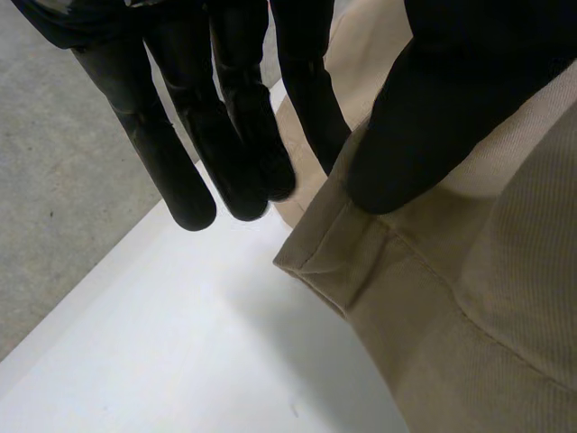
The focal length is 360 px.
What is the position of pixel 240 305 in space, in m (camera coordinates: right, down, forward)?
(-0.030, 0.053, 0.220)

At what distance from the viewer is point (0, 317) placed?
0.514 metres

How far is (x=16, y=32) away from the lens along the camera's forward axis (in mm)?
482

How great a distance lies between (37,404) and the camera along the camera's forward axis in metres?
0.310

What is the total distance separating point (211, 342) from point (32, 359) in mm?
345

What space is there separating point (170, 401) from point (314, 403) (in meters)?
0.099

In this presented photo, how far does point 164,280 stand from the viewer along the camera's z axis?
12.86 inches

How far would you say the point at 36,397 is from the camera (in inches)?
12.73

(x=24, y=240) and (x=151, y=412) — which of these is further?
(x=24, y=240)

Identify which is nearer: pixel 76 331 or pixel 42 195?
pixel 76 331

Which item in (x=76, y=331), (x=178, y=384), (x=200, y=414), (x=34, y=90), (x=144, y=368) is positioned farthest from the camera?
(x=34, y=90)

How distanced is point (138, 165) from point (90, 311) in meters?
0.266

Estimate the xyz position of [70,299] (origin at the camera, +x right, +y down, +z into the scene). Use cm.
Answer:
(-32.2, 11.7, 51.8)

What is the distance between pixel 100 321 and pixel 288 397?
0.284 metres

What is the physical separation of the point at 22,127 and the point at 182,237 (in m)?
0.327

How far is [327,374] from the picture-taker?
145mm

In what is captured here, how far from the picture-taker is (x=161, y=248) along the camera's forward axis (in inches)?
15.75

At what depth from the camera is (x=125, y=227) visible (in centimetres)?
58.6

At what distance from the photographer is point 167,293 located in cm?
30.1

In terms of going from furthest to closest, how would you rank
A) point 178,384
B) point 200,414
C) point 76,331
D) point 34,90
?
point 34,90, point 76,331, point 178,384, point 200,414

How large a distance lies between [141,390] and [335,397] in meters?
0.146

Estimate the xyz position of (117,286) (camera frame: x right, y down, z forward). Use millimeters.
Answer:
(-197, 77, 405)

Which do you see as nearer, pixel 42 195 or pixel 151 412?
pixel 151 412
